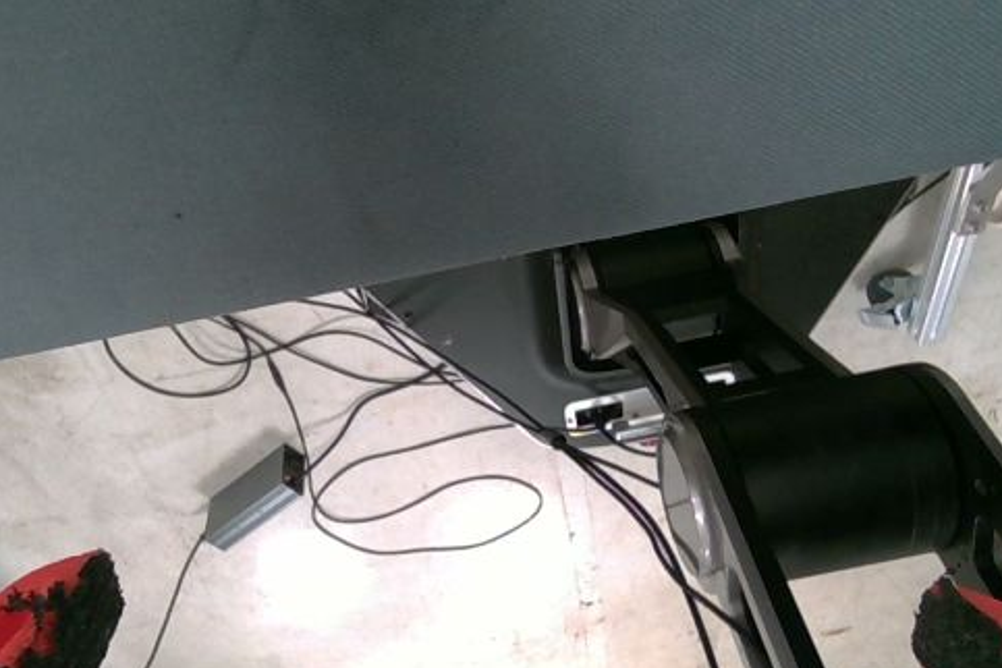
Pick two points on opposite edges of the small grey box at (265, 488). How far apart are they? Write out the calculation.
True span ≈ 21.4 cm
Endpoints: (206, 531), (304, 461)
Apparent span = sqrt((304 - 206)^2 + (531 - 461)^2) = 120 px
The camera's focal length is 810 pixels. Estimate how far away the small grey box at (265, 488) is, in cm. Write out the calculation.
Distance from the camera = focal length * true span / apparent span = 810 * 21.4 / 120 = 144.4 cm
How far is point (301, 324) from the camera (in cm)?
121.9
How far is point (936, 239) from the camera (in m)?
1.168
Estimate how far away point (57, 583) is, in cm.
8.2
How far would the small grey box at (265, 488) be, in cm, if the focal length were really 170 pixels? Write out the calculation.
Distance from the camera = focal length * true span / apparent span = 170 * 21.4 / 120 = 30.3 cm
